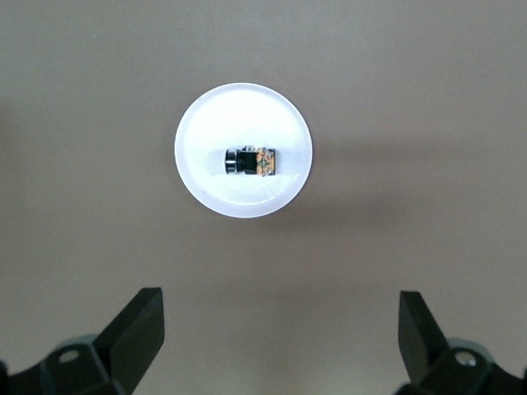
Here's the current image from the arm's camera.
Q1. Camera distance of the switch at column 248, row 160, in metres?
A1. About 0.534 m

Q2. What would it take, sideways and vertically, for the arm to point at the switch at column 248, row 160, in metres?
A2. Left: 0.068 m, then up: 0.009 m

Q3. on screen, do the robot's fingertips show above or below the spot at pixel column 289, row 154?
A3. Below

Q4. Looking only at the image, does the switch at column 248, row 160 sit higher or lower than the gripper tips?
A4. Higher

